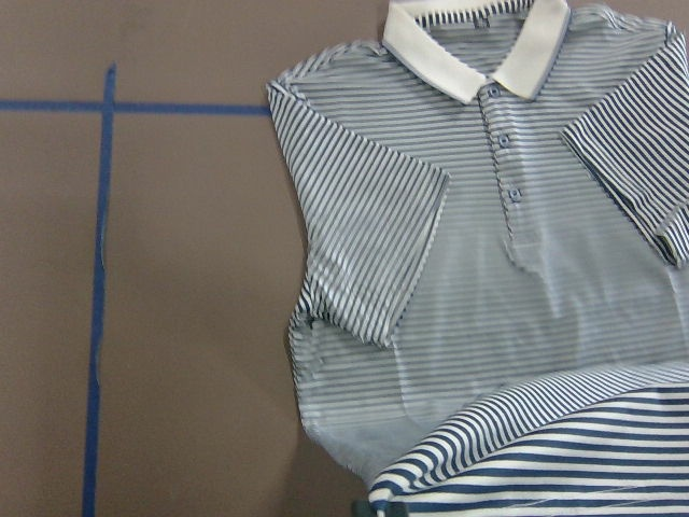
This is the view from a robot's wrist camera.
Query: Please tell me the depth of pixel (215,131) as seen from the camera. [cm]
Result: 45.1
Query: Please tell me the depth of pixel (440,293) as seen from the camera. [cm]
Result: 44.5
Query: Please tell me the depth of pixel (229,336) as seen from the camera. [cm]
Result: 43.0
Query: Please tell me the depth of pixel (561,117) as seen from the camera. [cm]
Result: 47.7
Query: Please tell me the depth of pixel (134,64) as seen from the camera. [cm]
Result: 45.2
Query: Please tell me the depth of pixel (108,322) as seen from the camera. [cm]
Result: 42.0
